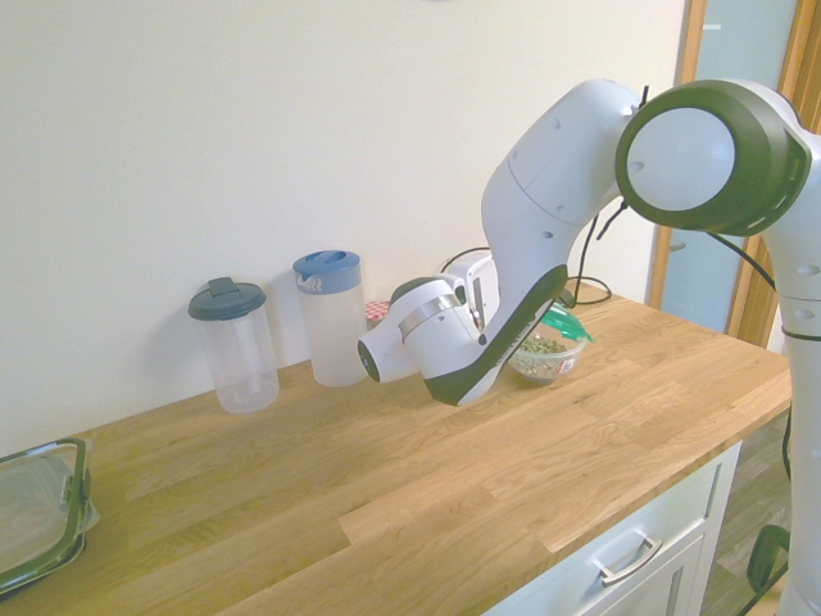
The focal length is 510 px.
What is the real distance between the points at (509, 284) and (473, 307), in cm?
28.0
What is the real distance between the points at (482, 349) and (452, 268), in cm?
24.0
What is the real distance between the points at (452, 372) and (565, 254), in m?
0.204
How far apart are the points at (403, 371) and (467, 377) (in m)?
0.134
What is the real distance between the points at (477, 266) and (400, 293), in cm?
17.2
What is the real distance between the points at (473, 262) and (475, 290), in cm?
4.6
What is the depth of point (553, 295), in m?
0.543
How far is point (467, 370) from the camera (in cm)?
62.3
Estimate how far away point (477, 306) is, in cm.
82.4
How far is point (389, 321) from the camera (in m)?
0.694
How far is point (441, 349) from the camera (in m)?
0.643
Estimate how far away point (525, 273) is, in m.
0.525
